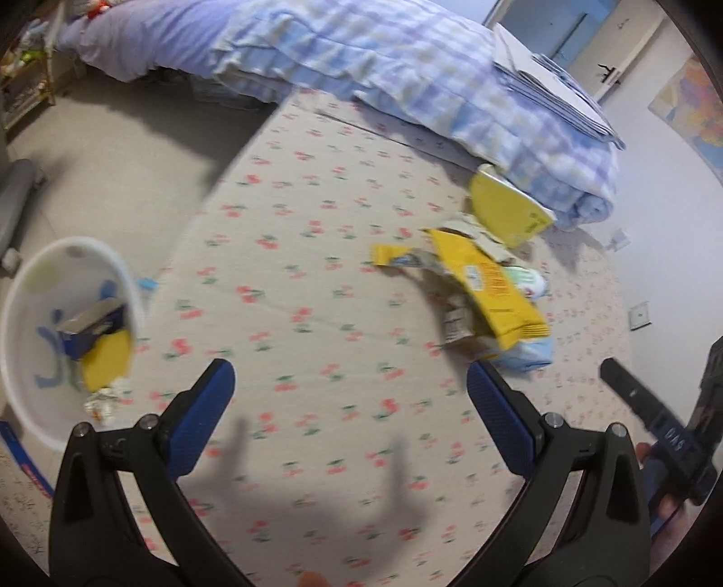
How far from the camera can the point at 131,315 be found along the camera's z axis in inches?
6.30

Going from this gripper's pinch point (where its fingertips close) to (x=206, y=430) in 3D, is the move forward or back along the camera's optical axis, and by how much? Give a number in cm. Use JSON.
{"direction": "back", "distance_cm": 5.3}

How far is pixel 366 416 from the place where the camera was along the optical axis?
0.18 m

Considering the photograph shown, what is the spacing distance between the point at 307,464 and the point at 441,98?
391 mm

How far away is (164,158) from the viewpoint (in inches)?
21.93

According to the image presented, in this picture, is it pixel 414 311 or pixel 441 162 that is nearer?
pixel 414 311

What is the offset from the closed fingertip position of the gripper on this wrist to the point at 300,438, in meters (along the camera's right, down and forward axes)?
(-0.032, 0.066, 0.029)

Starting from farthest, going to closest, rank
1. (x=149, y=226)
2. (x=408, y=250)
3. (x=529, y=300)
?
(x=149, y=226)
(x=529, y=300)
(x=408, y=250)

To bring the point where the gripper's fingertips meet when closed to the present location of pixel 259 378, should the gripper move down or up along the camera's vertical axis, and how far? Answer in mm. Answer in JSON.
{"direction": "down", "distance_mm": 27}

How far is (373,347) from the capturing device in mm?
203

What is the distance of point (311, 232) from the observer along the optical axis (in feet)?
0.74

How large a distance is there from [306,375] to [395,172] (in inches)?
9.20

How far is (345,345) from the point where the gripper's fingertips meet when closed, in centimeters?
6.7

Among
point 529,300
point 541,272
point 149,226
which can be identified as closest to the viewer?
point 529,300

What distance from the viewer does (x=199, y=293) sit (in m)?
0.18

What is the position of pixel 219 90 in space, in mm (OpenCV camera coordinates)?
(-401, -597, 630)

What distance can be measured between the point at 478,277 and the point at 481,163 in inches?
9.24

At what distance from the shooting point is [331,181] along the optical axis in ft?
0.84

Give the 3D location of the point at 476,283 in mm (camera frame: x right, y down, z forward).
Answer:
(97, -1, 199)

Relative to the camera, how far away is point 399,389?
0.20 meters

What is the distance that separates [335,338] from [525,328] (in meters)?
0.14

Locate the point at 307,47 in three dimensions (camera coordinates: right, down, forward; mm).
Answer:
(-60, -329, 279)

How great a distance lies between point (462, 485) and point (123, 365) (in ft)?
1.18

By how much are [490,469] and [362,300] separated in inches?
7.67

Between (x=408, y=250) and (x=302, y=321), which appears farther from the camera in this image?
(x=408, y=250)

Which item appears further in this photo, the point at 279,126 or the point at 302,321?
the point at 279,126

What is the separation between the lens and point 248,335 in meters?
0.18
